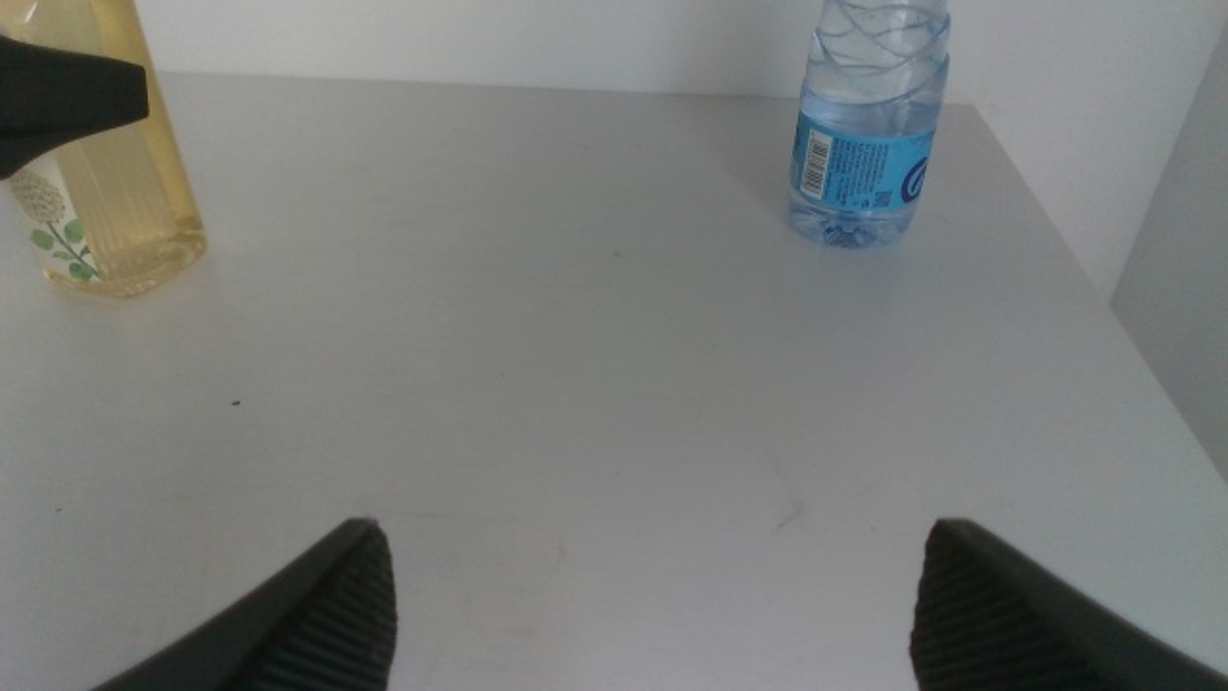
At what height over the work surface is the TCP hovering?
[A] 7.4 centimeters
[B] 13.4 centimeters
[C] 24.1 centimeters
[B] 13.4 centimeters
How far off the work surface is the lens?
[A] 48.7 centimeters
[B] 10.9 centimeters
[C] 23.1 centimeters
[C] 23.1 centimeters
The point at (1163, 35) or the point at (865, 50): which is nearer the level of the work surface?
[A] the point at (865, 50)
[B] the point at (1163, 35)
[B] the point at (1163, 35)
